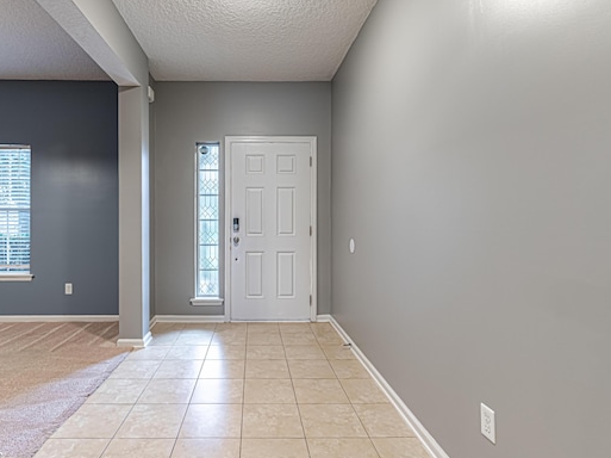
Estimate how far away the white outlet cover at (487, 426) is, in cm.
138.3
